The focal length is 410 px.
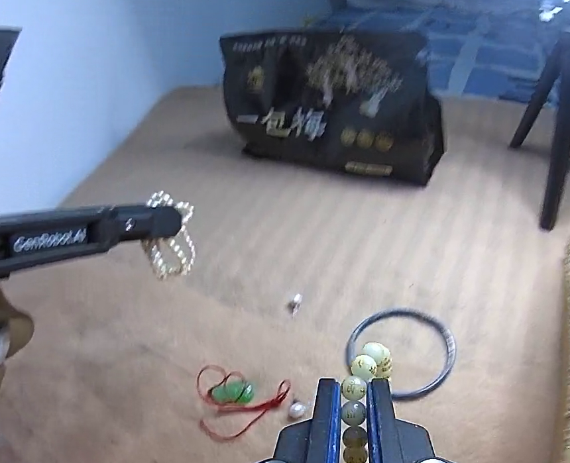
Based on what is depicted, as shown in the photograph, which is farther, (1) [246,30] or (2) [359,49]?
(1) [246,30]

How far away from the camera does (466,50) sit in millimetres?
664

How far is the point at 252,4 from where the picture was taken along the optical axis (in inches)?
31.76

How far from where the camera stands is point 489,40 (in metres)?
0.700

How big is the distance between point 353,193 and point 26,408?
37.0 centimetres

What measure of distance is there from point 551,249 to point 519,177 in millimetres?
102

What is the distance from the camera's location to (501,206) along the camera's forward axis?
12.94 inches

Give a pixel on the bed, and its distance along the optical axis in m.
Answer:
(97,343), 0.325 m

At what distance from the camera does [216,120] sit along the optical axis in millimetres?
581

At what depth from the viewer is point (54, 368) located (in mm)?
317

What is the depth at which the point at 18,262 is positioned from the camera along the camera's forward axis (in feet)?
0.393

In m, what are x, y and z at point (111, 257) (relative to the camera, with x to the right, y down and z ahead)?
(-0.186, 0.022, 0.406)

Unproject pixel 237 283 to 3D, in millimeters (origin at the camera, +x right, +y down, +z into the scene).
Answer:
(-39, 42, 334)

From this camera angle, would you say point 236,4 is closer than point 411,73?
No

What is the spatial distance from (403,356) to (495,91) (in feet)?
1.515

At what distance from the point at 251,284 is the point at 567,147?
28.9 centimetres

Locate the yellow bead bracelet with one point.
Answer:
(362,376)

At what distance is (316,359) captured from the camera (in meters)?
0.263

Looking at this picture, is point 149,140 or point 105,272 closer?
point 105,272
